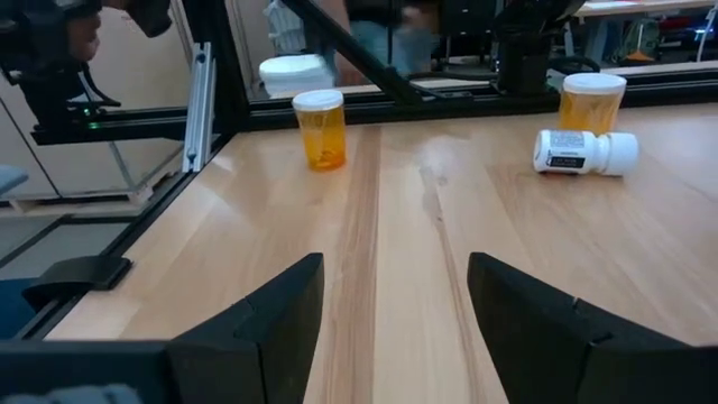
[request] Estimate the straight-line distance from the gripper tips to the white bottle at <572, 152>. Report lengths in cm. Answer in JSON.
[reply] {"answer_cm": 24.0}
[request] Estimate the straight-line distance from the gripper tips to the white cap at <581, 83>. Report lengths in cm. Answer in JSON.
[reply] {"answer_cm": 27.9}
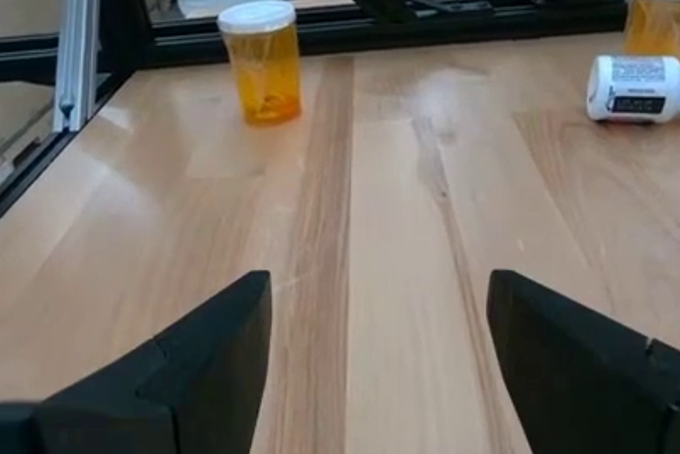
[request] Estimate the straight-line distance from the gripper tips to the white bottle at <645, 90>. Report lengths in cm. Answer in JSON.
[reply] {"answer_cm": 23.9}
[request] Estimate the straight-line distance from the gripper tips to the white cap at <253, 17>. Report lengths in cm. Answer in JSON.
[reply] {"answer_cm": 24.4}
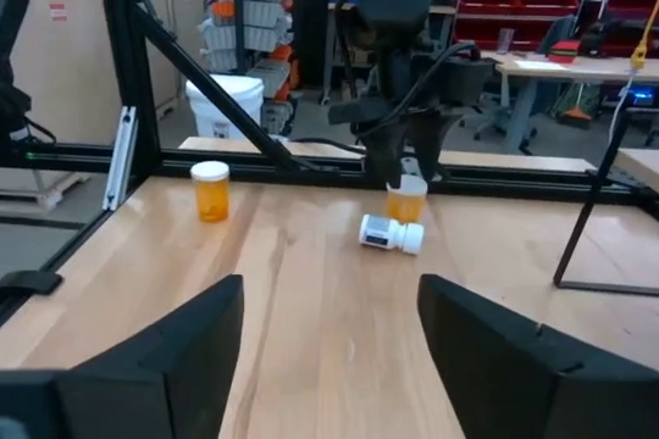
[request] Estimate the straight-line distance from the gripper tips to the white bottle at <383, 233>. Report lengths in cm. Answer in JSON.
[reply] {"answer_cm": 34.1}
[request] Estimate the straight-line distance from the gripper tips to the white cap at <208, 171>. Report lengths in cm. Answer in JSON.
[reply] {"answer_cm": 39.2}
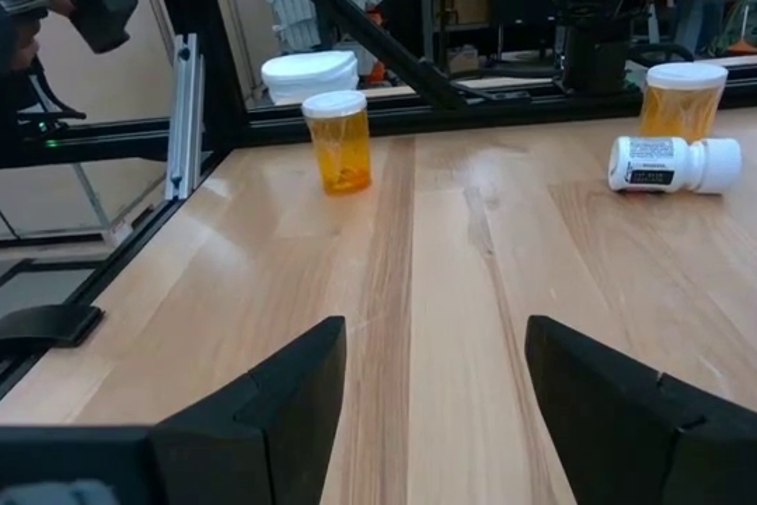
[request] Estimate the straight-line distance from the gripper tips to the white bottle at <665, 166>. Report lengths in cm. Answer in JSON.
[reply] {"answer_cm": 24.1}
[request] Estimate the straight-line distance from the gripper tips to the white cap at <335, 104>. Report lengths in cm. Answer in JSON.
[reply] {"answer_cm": 24.2}
